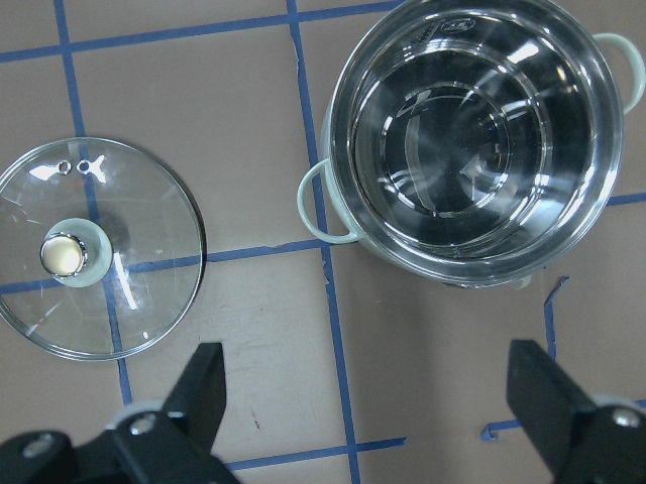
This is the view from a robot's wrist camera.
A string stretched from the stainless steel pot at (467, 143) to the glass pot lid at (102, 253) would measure 379 millimeters.
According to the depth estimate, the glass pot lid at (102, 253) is 469 millimeters from the camera.
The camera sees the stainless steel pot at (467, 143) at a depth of 468 millimeters.
